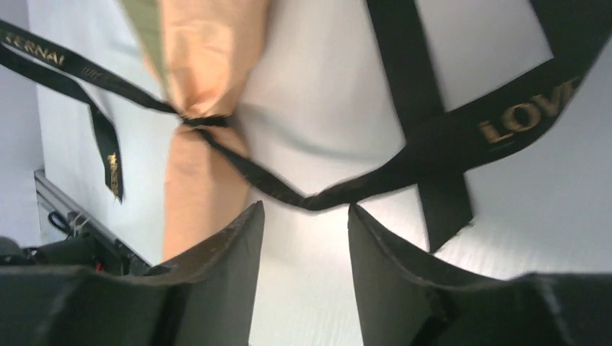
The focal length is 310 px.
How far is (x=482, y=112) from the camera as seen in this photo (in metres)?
0.14

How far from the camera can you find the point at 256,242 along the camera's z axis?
0.415 ft

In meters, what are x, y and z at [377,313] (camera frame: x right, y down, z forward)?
(0.020, 0.041, 0.089)

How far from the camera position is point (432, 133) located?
155mm

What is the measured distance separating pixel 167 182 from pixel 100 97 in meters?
0.26

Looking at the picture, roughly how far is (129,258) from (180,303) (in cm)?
42.6

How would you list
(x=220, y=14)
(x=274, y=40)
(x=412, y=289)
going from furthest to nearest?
1. (x=274, y=40)
2. (x=220, y=14)
3. (x=412, y=289)

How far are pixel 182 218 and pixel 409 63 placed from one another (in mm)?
175

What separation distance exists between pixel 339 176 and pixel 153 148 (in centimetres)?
23.2

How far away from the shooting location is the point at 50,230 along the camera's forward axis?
24.27 inches

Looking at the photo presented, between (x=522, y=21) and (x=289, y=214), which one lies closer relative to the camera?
(x=522, y=21)

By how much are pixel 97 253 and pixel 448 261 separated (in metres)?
0.48

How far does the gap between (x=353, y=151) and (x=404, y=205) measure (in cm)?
4.3

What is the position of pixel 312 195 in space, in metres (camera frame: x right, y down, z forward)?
(0.002, 0.015, 0.208)

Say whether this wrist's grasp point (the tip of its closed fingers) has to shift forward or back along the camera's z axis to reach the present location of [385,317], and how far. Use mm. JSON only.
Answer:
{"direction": "back", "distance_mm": 70}

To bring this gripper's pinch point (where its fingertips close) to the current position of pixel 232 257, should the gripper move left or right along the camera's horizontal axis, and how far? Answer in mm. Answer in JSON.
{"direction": "left", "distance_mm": 20}

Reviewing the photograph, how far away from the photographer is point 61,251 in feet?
1.38

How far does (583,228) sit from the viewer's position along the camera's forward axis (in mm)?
127

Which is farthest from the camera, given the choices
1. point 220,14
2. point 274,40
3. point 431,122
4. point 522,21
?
point 274,40

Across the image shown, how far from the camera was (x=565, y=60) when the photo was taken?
0.402ft

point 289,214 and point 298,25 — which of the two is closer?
point 298,25

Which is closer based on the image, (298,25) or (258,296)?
(298,25)

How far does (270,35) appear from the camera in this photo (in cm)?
21.1

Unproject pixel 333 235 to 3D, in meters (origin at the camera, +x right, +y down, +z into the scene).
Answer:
(0.016, 0.041, 0.205)

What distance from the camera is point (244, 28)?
188 millimetres

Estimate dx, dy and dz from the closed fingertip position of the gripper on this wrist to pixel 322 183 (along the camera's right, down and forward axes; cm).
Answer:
(1.0, -1.0, 5.4)

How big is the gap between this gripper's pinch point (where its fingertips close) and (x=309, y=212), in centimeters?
6.5
